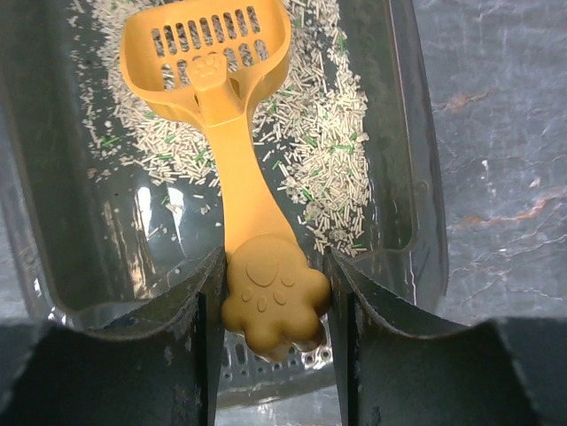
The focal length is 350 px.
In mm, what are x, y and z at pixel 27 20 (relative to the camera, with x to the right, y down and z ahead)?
(-181, -137, 245)

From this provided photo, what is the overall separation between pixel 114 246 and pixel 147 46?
149 mm

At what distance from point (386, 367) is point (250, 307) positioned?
0.190ft

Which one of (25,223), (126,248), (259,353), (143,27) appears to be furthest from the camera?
(126,248)

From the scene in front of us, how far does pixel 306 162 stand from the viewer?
0.273 metres

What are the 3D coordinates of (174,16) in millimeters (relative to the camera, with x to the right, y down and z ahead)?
(-76, -139, 242)

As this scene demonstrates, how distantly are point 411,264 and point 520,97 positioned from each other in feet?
0.669

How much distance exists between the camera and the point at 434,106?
0.286 meters

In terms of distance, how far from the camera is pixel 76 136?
0.263 metres

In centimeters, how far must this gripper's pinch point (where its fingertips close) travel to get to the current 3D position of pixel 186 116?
8.7

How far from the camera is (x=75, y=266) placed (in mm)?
216

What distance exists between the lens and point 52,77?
256mm

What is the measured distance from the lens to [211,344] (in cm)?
10.5

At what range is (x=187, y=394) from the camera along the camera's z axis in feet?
0.256

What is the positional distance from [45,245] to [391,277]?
196mm

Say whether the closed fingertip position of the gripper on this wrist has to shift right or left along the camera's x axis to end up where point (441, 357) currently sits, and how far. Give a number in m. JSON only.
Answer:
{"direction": "right", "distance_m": 0.024}

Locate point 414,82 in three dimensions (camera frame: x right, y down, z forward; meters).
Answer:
(0.075, -0.074, 0.195)

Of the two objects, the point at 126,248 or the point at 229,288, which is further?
the point at 126,248

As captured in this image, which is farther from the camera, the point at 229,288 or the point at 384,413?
the point at 229,288

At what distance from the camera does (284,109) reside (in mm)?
272

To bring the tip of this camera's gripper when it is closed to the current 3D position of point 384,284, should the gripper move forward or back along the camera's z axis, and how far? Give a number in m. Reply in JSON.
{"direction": "forward", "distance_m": 0.057}

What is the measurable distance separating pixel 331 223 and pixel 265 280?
0.541 feet

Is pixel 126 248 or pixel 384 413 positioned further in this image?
pixel 126 248

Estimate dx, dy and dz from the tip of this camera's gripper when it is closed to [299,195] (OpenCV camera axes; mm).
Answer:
(16, -32, 124)

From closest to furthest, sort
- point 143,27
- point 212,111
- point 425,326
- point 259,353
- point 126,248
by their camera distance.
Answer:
1. point 425,326
2. point 259,353
3. point 212,111
4. point 143,27
5. point 126,248

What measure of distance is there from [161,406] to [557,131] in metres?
0.361

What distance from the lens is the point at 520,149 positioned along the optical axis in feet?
0.956
